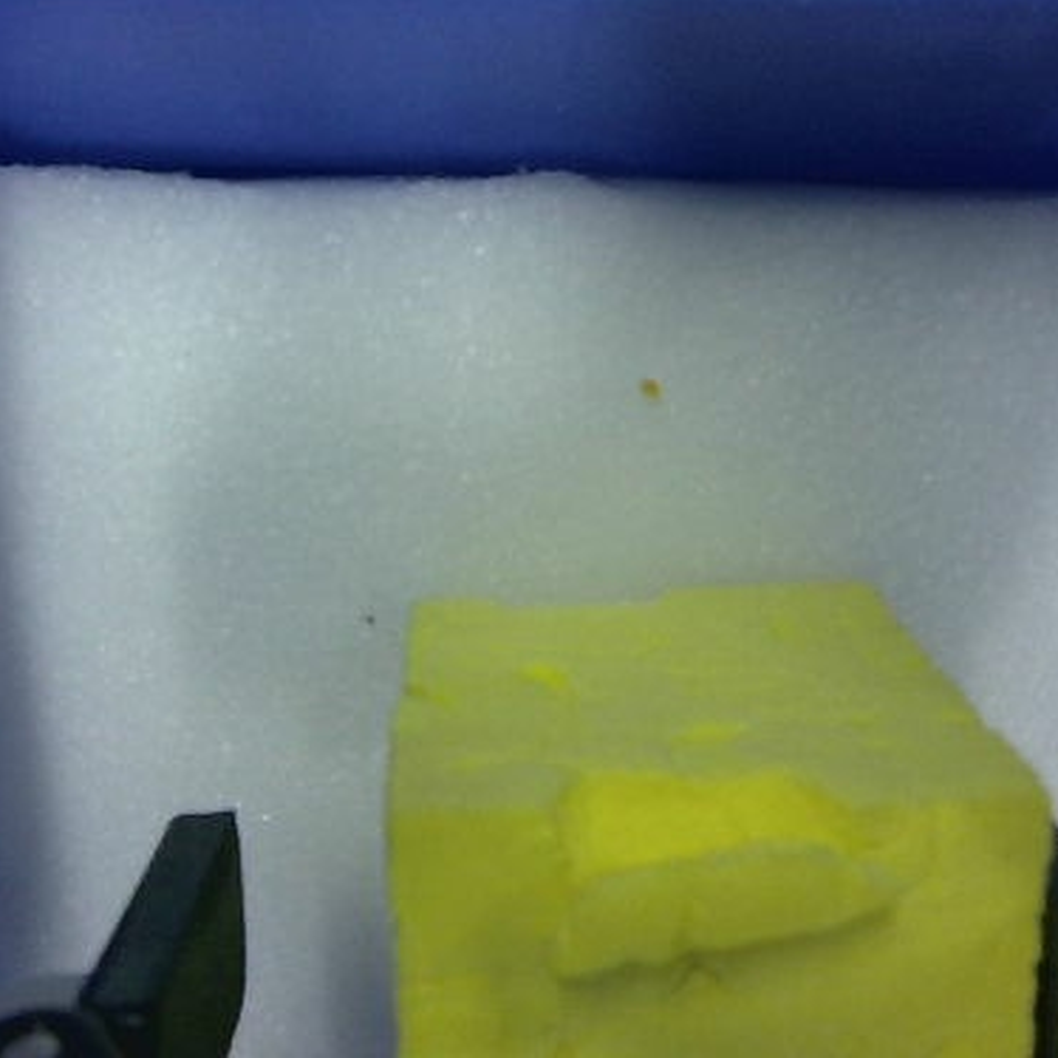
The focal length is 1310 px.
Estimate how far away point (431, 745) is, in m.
0.135
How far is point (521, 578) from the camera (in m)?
0.178
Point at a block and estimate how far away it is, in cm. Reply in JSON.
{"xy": [711, 824], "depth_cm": 12.3}
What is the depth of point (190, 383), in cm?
17.4
